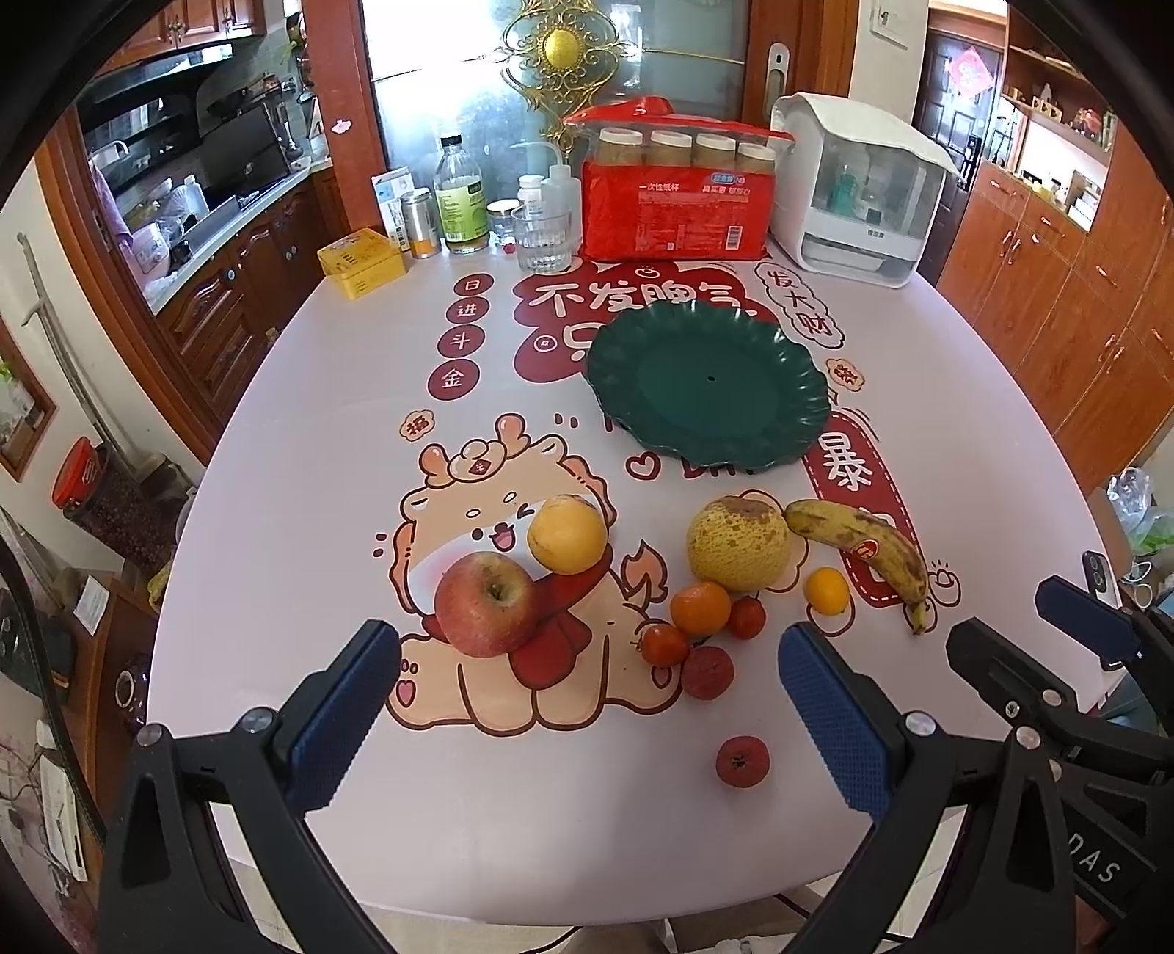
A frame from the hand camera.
Operator: Which side of the red apple at (486, 604) needs a block so the white appliance at (858, 191) can't slide sideways into it, right or left, from the camera's view?
Robot: Right
Operator: If the mandarin at (700, 608) were moved to the other side of the red apple at (486, 604), which way would it travel in the picture, left or right?
Robot: Left
